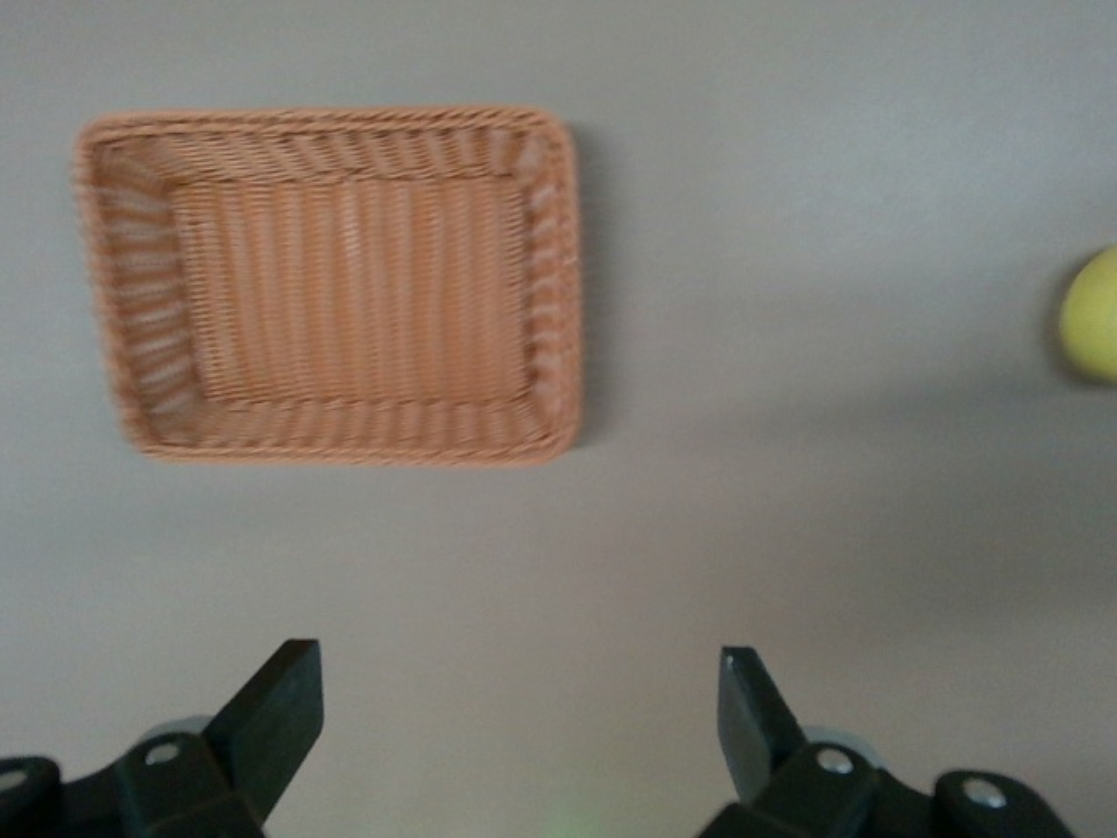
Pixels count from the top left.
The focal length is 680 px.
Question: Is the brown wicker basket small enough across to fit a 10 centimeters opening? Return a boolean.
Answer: false

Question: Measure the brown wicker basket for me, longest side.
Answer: 34.5 centimeters

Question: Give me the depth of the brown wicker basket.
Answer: 53.0 centimeters

